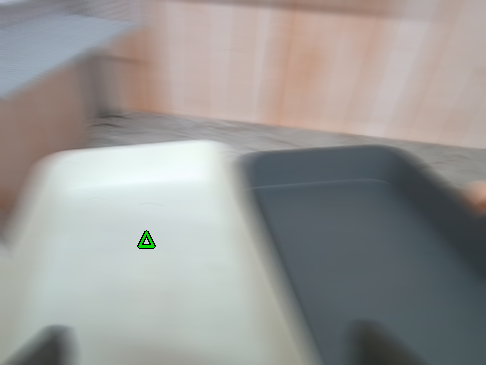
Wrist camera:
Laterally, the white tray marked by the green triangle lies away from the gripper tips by 57 millimeters left.
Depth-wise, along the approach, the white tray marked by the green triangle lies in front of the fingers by 150 millimeters.
